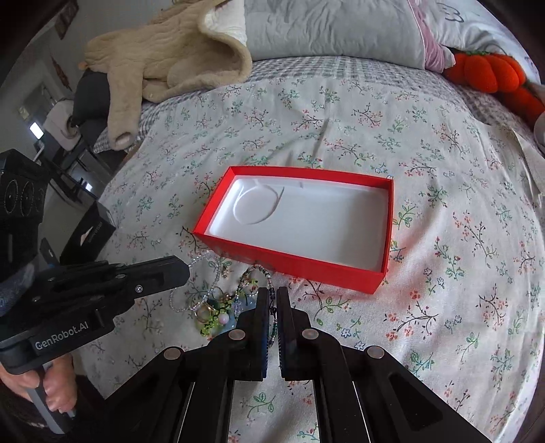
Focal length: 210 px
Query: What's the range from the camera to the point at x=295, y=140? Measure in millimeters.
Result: 309
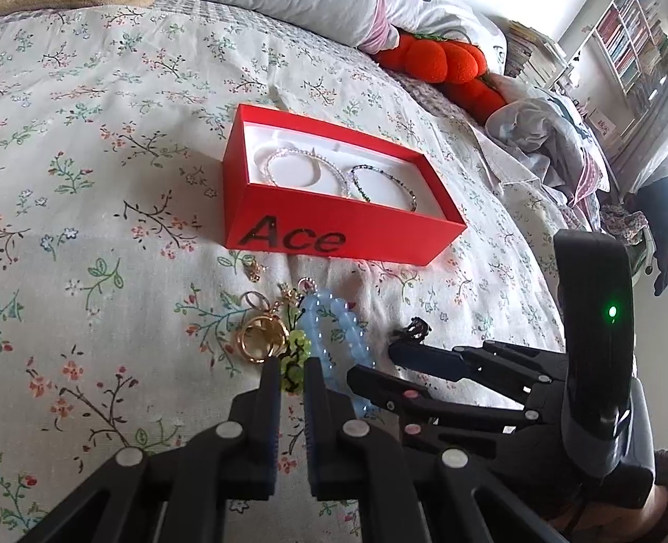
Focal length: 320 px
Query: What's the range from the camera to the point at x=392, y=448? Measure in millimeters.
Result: 69
